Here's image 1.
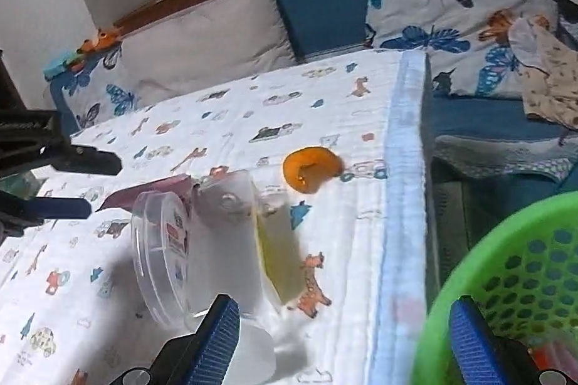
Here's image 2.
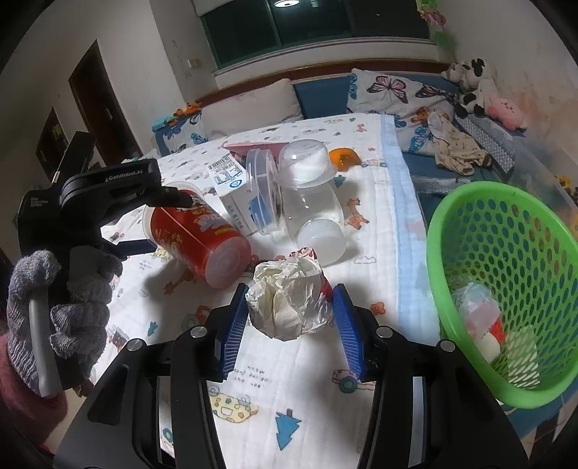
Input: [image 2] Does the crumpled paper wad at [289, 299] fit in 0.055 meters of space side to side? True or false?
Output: true
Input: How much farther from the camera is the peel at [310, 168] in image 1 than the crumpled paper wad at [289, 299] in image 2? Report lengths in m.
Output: 0.214 meters
